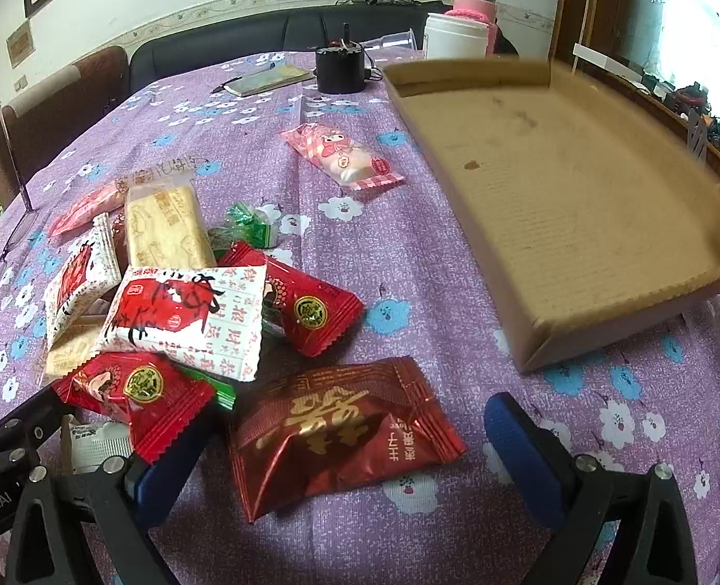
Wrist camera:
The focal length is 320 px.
Query: What's the distance from my viewpoint to the spot at (190, 372) (centimeters)? Leave out the unit.
Result: 8.9
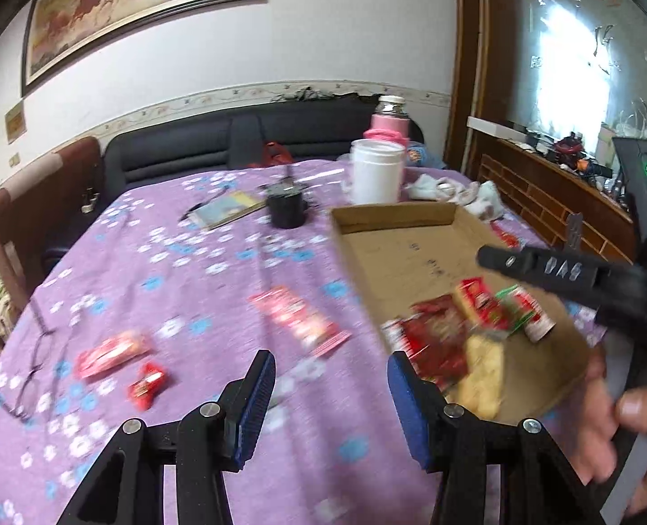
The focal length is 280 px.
Query: What's the distance from my viewpoint to the spot at (375, 434) (centimeters)? Leave out the unit.
Result: 16.9
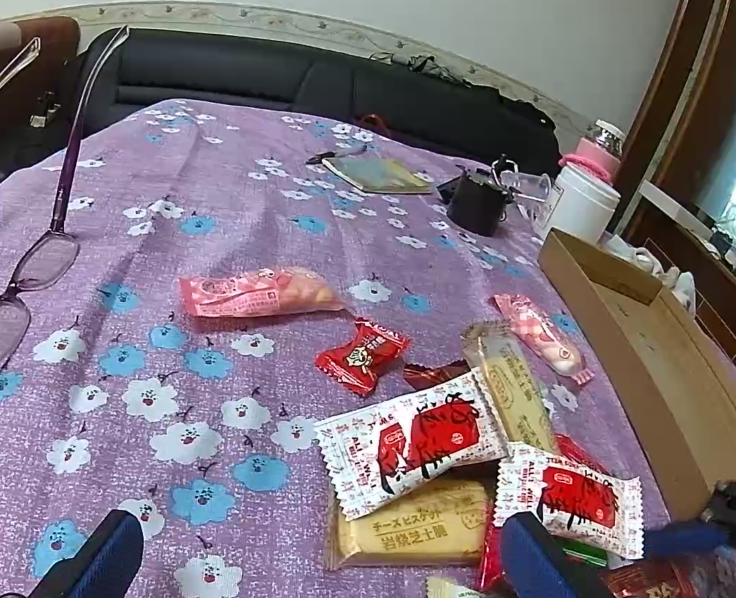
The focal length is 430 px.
Query: What's the distance from my viewpoint to the spot at (520, 86) (centimeters)? Leave out the unit.
Result: 157.4
